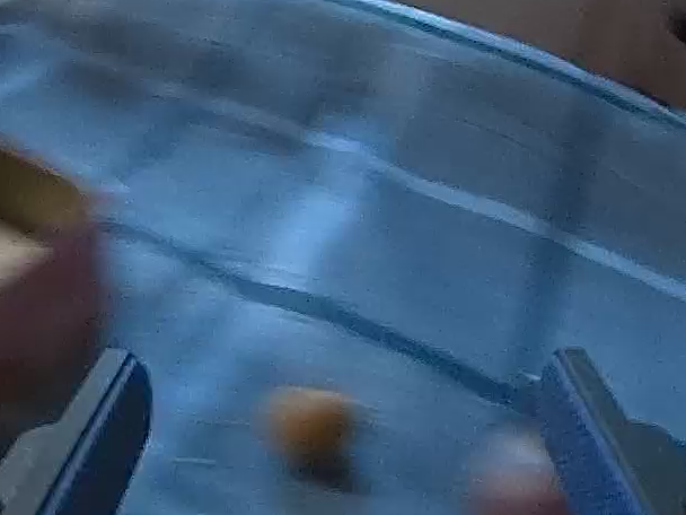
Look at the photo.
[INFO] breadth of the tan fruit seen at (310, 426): 0.027m
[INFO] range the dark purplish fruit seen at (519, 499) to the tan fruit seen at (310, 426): 0.065m
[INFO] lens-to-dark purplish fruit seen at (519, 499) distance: 0.165m
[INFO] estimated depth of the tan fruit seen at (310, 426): 0.195m
